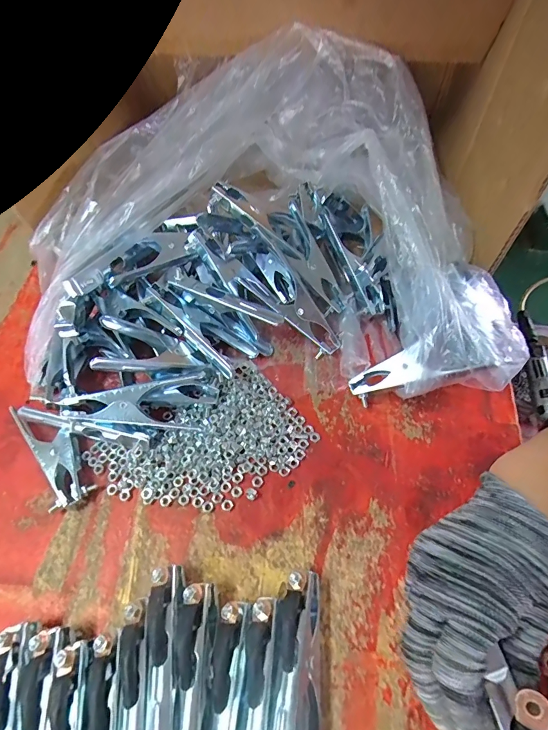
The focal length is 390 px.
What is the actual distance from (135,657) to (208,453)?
0.168 meters

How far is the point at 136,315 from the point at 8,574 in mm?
276

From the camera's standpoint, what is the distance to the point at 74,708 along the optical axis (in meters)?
0.266

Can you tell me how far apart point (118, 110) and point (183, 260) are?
1.192 ft

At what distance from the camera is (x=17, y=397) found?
43.4 cm

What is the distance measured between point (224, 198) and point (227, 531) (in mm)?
354

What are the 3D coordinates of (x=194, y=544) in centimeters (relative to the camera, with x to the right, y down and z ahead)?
(-7.3, 16.6, 35.5)

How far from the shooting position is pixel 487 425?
400mm

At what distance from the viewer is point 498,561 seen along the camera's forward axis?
0.673 ft

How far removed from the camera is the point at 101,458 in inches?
15.57

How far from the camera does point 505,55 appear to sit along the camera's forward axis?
34.7 cm

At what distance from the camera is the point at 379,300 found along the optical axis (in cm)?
44.8

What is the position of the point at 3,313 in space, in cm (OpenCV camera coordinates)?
(-34.8, -6.6, 49.8)

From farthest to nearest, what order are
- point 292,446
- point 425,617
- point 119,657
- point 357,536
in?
point 292,446
point 357,536
point 119,657
point 425,617

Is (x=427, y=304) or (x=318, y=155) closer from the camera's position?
(x=427, y=304)

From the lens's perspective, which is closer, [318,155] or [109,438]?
[109,438]

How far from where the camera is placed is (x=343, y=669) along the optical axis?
30.5cm

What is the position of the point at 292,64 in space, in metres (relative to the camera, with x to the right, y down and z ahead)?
(0.020, -0.322, 0.419)

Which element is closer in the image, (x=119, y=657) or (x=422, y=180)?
(x=119, y=657)

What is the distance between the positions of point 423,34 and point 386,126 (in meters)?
0.281

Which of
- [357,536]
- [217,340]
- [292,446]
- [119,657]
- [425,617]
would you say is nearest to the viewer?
[425,617]

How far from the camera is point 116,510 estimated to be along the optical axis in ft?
1.219

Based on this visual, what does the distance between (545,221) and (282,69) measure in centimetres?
164.0
